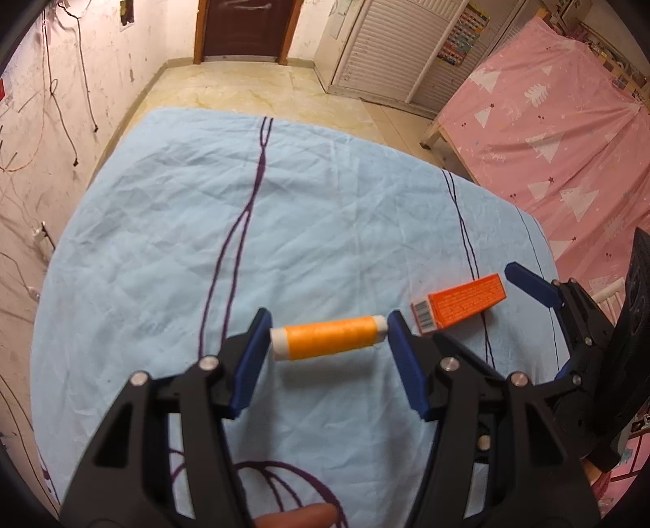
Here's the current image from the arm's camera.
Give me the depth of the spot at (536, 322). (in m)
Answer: About 0.211 m.
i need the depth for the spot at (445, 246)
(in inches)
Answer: Close to 8.2 in.
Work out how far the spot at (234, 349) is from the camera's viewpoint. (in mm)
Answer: Somewhere near 85 mm.
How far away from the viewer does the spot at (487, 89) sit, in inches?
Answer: The depth is 43.1 in.
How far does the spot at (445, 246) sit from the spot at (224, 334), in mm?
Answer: Around 189 mm, point to point.
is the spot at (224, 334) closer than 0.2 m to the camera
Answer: yes
